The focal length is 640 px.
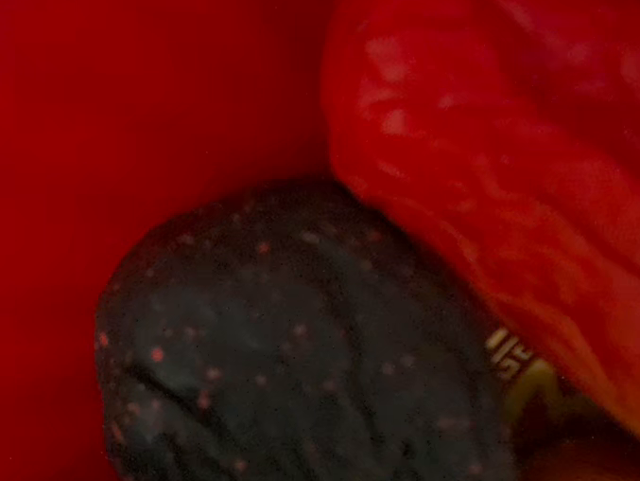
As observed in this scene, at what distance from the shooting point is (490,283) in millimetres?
85

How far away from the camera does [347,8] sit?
8.2 cm

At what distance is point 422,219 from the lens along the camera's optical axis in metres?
0.084

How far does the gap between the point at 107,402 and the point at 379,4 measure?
0.174 feet

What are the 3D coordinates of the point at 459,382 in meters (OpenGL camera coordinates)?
(0.015, -0.015, -0.081)

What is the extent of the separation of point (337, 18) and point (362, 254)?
26mm

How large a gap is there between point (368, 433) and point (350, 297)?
0.014 meters

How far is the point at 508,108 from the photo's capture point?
3.10 inches

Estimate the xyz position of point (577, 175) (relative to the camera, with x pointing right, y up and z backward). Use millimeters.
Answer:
(24, 5, -80)

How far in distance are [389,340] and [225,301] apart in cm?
1.8

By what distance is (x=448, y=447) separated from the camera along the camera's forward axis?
0.079 meters

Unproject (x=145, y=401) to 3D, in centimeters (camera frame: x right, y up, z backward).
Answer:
(-2.0, -1.8, -7.4)

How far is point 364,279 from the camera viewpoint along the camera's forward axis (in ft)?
0.258

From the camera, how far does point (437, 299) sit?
0.082m

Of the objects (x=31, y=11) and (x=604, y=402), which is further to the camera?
(x=604, y=402)

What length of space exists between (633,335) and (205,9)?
5.9 centimetres

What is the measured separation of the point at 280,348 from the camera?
75mm

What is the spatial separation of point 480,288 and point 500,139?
1.7cm

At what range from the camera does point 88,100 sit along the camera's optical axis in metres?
0.079
